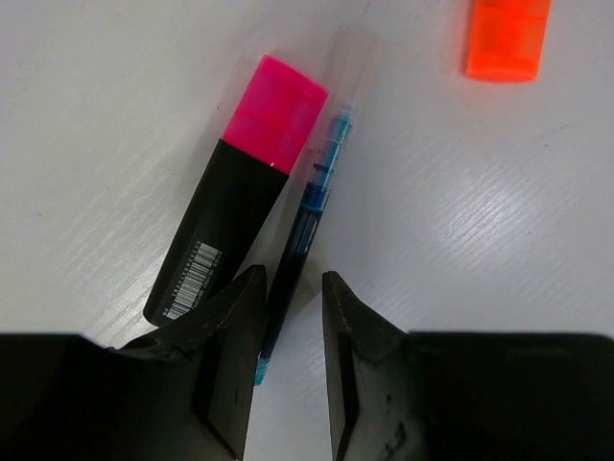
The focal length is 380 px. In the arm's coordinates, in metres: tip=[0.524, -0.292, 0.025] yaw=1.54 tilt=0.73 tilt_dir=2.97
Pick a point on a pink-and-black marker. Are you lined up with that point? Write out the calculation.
Pink-and-black marker: at (267, 132)
Where the gripper would land if it went straight down: (291, 276)
Gap right in the image ~ -0.009 m
Gap up in the image ~ 0.054 m
Image right, in the arm's axes = (cos(yaw), sin(yaw)) = (cos(1.54), sin(1.54)) = (0.031, 1.000)
Image up, in the arm's axes = (-sin(yaw), cos(yaw)) = (-1.000, 0.031)
Move = gap right * image right + gap up * image up = -0.009 * (0.031, 1.000) + 0.054 * (-1.000, 0.031) = (-0.054, -0.007) m
Target = tip + move = (0.524, -0.292) + (-0.054, -0.007) = (0.470, -0.299) m
Length of the move = sqrt((-0.054)**2 + (-0.007)**2) = 0.054 m
Lined up (within 0.02 m)? 0.054 >= 0.02, so no
